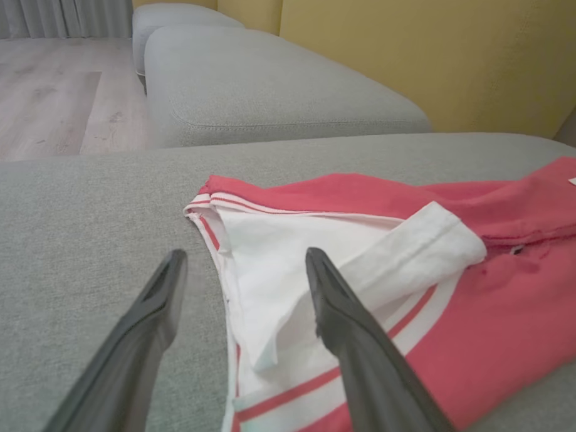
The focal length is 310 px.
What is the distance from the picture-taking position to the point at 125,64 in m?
2.00

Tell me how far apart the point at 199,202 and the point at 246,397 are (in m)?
0.13

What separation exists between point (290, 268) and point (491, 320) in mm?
103

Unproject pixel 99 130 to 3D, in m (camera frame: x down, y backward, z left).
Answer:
(-0.348, -1.151, 0.755)

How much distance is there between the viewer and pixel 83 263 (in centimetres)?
16.4

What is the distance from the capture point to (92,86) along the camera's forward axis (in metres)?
1.57

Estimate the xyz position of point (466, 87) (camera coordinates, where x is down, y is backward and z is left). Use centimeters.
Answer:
(-25.8, -67.2, -35.5)

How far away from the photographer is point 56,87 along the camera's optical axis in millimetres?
1495

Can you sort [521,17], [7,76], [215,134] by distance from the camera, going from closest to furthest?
[215,134] → [521,17] → [7,76]

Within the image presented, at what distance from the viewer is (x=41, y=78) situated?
1.59m

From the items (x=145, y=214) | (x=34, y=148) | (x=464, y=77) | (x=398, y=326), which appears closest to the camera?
(x=398, y=326)

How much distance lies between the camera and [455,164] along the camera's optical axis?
1.169 ft

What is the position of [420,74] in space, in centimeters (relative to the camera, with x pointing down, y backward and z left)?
(-32.2, -75.5, -30.0)

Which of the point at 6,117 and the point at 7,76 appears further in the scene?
the point at 7,76

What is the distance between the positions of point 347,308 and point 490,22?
0.74 meters

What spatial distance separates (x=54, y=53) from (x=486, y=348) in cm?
292.4

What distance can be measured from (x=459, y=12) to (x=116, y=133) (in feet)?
3.73

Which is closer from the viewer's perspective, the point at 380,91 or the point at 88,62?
the point at 380,91

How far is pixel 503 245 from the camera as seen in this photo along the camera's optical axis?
0.701 ft

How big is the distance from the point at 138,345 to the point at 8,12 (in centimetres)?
375.2

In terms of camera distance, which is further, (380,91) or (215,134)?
(380,91)

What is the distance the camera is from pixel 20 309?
0.13 metres

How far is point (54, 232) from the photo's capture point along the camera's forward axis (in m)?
0.18
